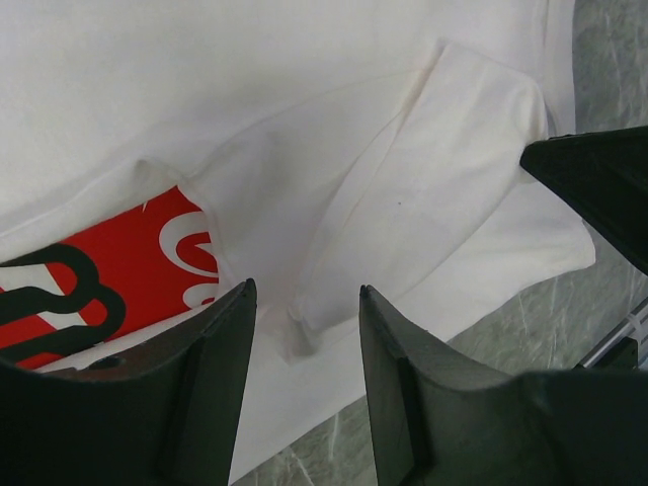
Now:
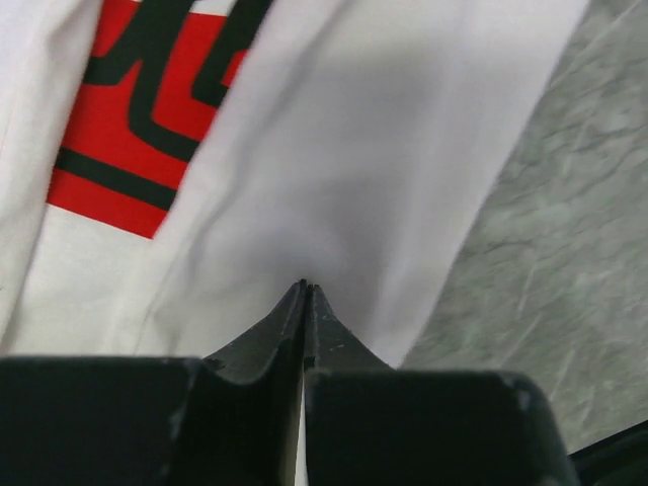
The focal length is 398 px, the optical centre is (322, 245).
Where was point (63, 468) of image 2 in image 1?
on the gripper
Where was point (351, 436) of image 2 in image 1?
on the gripper
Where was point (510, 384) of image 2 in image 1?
on the gripper
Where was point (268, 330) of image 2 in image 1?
on the gripper
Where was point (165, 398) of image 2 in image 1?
on the gripper
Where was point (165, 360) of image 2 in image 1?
on the gripper
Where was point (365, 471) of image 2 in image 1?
on the gripper
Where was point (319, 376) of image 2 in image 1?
on the gripper
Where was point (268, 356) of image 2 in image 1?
on the gripper
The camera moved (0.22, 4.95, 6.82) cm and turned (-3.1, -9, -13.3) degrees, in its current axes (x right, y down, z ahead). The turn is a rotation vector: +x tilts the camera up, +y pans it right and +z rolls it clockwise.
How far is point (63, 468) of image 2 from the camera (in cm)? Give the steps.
Match in image 1: it moves with the camera, so can't triangulate
Depth by eye ≈ 2.9 cm
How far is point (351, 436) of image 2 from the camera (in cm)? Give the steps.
Match in image 1: it moves with the camera, so can't triangulate
Depth by eye ≈ 3.0 cm
